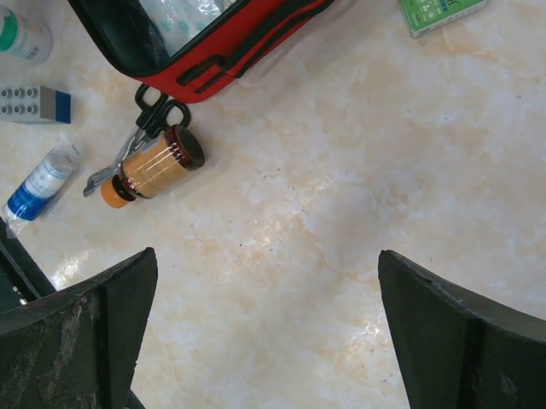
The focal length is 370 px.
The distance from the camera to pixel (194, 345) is 371 millimeters.
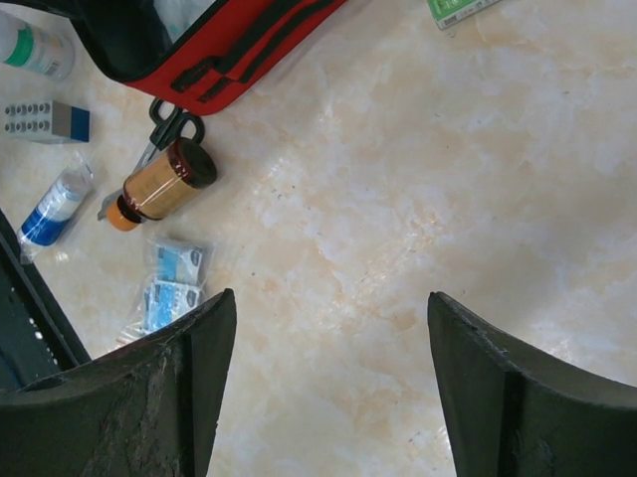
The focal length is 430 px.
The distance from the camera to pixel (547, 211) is 271 millimeters.
